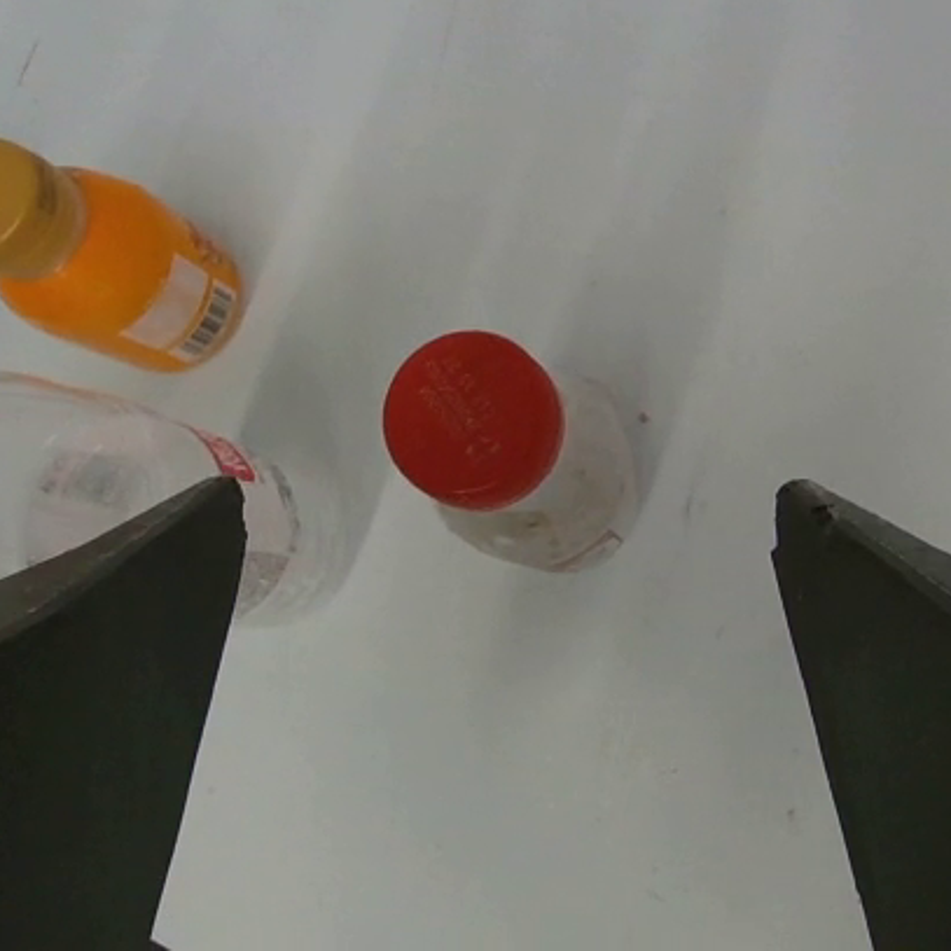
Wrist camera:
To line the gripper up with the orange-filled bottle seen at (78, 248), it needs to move 14 cm left.
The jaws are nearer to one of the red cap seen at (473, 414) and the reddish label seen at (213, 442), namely the red cap.
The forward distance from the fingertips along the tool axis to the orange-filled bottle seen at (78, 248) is 14 cm.
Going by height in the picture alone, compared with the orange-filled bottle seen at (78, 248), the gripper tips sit lower.
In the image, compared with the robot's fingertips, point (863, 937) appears lower.
